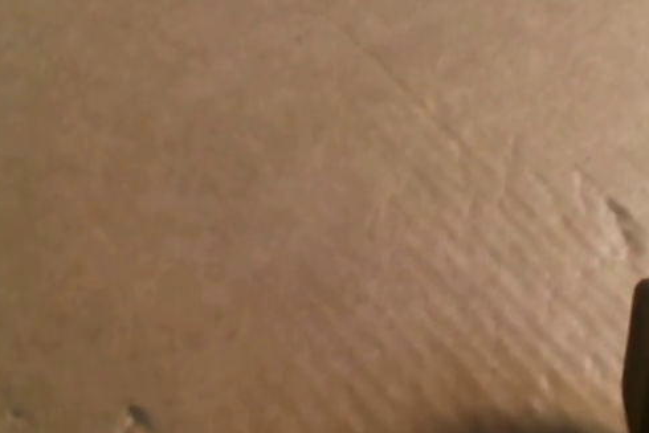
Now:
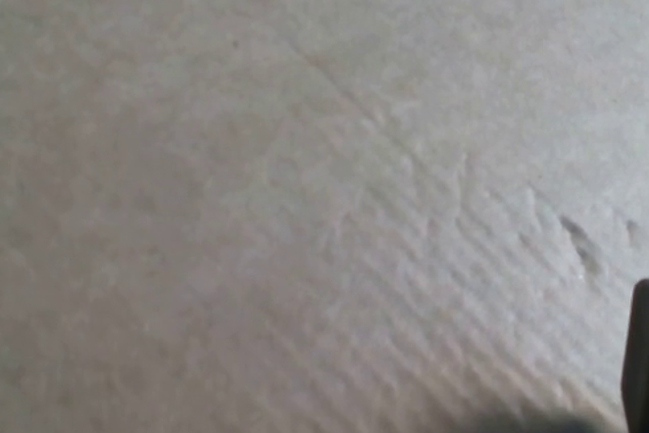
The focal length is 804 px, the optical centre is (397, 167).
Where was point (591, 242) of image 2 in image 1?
[637, 224]
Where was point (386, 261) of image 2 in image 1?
[426, 240]
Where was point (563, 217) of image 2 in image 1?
[609, 200]
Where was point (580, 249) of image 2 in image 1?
[625, 231]
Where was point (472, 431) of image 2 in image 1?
[498, 397]
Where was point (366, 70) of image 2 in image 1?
[421, 60]
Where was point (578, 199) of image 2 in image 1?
[627, 181]
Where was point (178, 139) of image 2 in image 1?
[241, 129]
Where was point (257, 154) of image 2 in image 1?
[312, 141]
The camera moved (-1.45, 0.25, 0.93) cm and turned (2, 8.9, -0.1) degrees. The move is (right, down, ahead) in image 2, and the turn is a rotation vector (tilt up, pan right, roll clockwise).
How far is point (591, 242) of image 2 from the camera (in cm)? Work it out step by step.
Same point in image 1: (637, 224)
Lens distortion: small
Corrected for the turn = (637, 224) rotated by (-2, -8.9, 0.1) degrees = (506, 250)
Parallax in x = 506 − 591 = -85 px
Pixels from centre = 506 − 397 = 109 px
Depth = (focal length × move right − pixels from centre × move ahead) / parallax = (804 × (-1.45) − 109 × 0.93) / (-85) = (-1165.8 − 101.37) / (-85) = -1267.17 / (-85) = 14.9 cm
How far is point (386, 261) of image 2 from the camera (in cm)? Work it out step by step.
Same point in image 1: (426, 240)
Lens distortion: small
Corrected for the turn = (426, 240) rotated by (-2, -8.9, 0.1) degrees = (300, 269)
Parallax in x = 300 − 386 = -86 px
Pixels from centre = 300 − 397 = -97 px
Depth = (focal length × move right − pixels from centre × move ahead) / parallax = (804 × (-1.45) − (-97) × 0.93) / (-86) = (-1165.8 − (-90.21)) / (-86) = -1075.59 / (-86) = 12.5 cm
